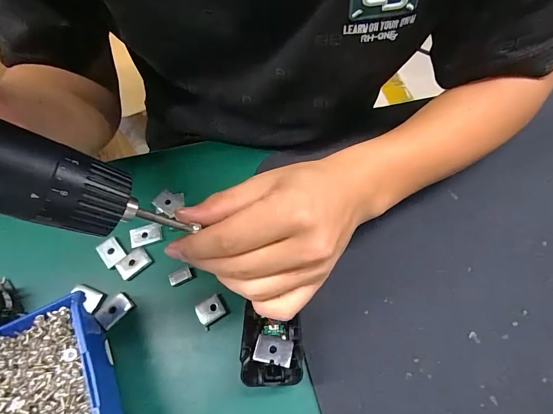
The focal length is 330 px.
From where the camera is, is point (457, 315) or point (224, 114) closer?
point (457, 315)

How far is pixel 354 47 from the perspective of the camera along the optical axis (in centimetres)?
23.9

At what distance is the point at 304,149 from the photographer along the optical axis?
0.34 m

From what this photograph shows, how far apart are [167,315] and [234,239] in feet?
0.51

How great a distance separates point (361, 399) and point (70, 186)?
0.791 feet

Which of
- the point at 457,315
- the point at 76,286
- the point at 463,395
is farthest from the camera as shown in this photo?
the point at 76,286

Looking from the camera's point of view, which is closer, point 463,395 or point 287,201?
point 287,201

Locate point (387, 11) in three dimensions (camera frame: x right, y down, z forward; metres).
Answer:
(0.074, -0.131, 0.217)

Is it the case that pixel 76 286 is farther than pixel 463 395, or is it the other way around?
pixel 76 286

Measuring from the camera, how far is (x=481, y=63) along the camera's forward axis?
25.7cm

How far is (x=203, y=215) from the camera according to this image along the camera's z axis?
192 mm

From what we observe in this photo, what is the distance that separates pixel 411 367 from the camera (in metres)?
0.25

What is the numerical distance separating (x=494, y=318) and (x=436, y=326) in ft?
0.16

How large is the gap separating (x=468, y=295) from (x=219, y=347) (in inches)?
8.50

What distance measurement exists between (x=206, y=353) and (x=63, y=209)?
189mm

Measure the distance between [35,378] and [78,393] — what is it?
0.129ft

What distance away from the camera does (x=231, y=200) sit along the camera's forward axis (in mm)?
199

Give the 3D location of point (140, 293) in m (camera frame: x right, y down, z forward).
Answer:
(-0.123, 0.078, 0.295)

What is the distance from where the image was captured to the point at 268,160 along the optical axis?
1.152ft

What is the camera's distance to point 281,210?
0.17 metres

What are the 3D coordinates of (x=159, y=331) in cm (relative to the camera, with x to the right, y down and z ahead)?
(-10.2, 10.9, 28.3)

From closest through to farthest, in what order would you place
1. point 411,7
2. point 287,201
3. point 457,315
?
1. point 287,201
2. point 411,7
3. point 457,315

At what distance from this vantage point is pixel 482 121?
0.849 ft
